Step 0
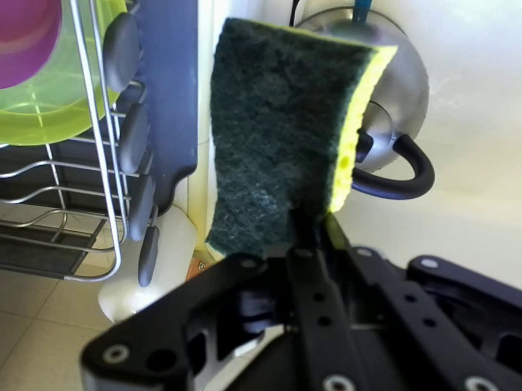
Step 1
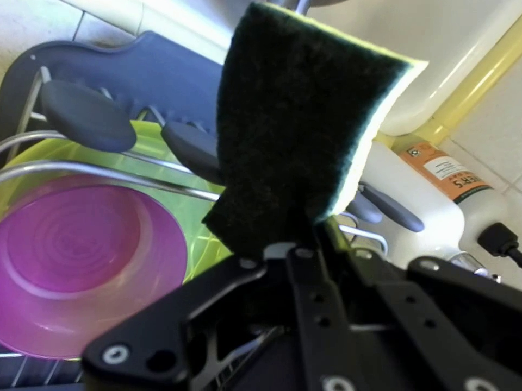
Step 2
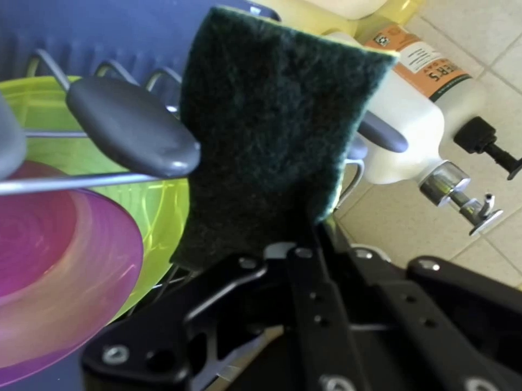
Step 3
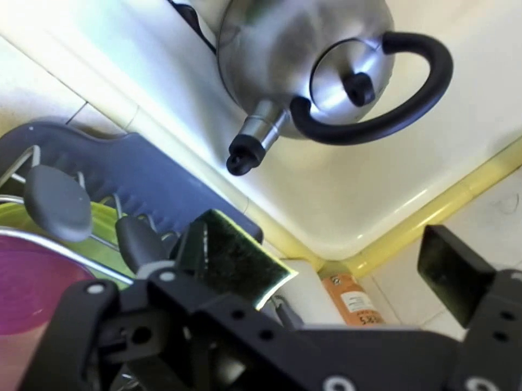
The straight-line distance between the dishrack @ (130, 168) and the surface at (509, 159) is 44.6 centimetres.
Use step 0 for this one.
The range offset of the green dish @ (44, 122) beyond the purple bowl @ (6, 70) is 5.4 centimetres.
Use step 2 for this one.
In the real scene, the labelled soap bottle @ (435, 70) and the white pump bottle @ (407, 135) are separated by 9.3 centimetres, point to point.
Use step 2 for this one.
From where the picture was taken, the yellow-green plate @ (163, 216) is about 28.7 centimetres away.
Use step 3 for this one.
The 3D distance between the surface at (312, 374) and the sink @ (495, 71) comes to 57.9 centimetres.
